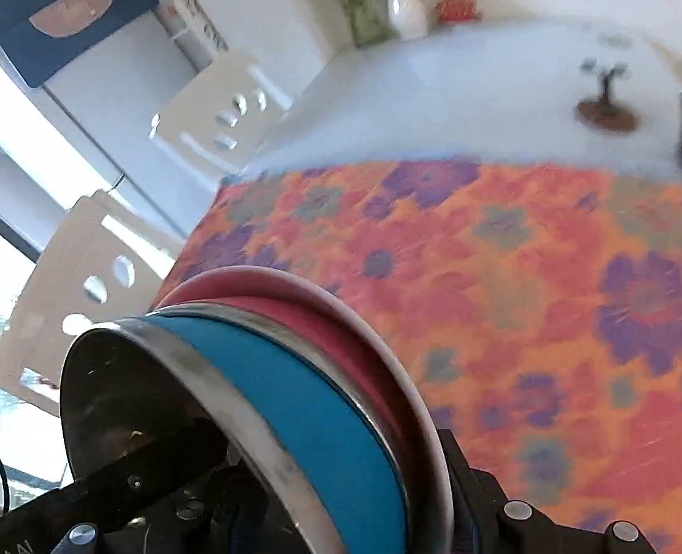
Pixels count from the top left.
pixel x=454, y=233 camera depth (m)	0.354
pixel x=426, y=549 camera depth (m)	0.073
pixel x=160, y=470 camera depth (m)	0.097
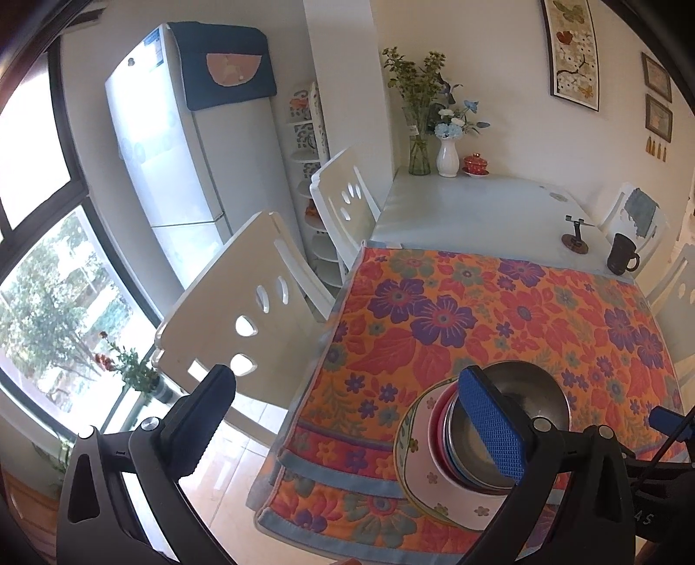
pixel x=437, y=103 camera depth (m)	0.820
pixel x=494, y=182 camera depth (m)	0.890
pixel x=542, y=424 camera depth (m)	0.061
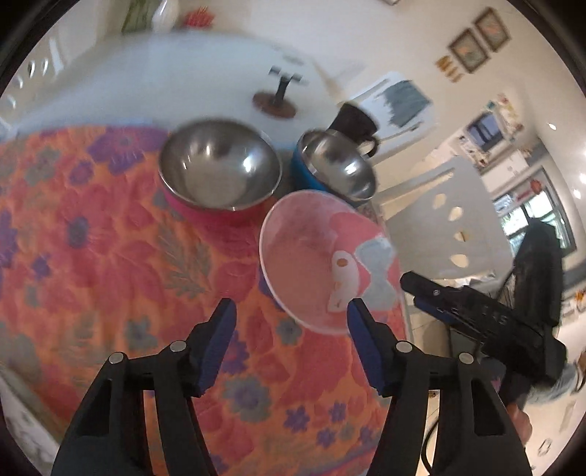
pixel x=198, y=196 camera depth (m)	0.209
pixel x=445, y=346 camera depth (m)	1.443
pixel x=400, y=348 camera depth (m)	0.073
